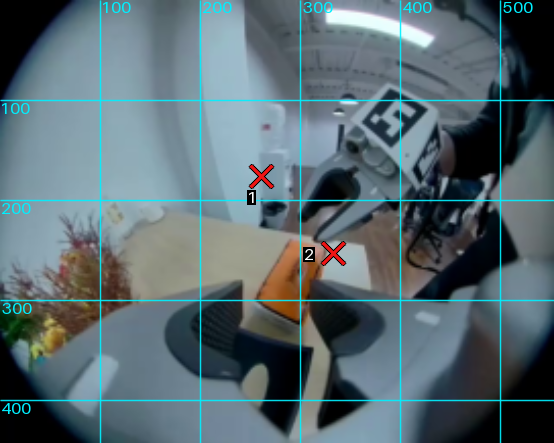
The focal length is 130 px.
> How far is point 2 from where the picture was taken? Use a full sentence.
The camera sees point 2 at a depth of 12.8 inches.
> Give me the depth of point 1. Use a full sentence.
Point 1 sits 52.4 inches from the camera.
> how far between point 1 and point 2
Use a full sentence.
The Euclidean distance from point 1 to point 2 measures 46.5 inches.
